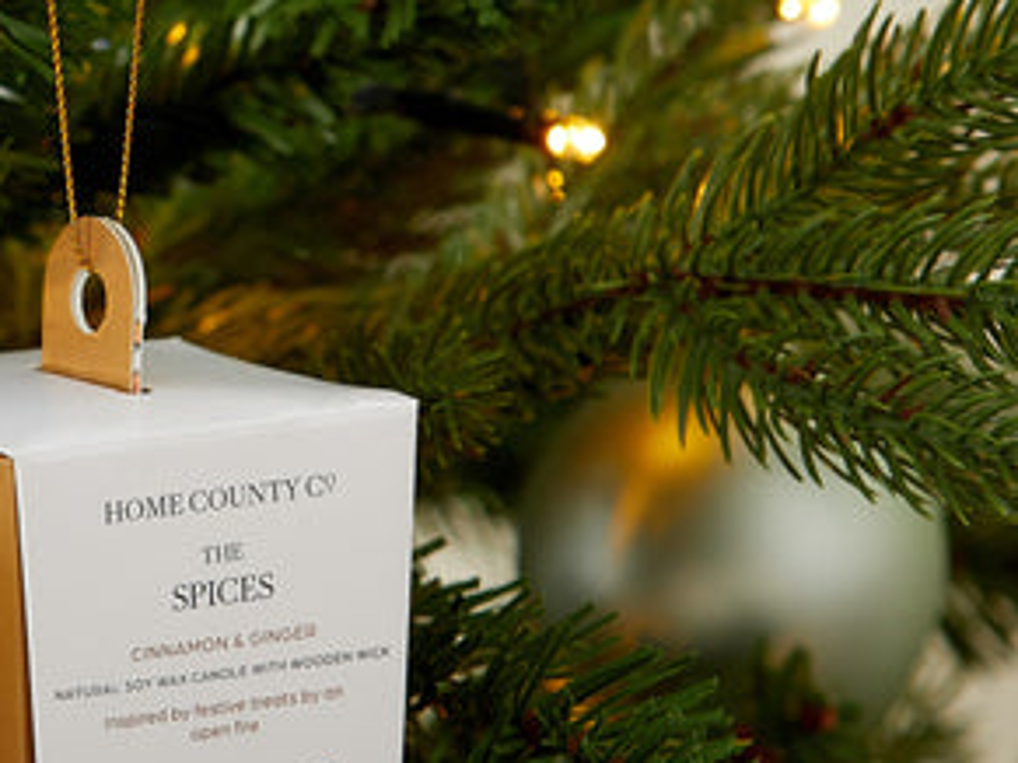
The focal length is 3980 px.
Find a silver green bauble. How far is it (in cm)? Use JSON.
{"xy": [732, 551], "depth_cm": 64.9}
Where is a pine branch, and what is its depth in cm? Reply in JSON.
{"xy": [837, 278], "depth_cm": 51.5}
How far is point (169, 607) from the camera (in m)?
0.48
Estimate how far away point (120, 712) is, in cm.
47.8
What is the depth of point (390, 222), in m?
0.68
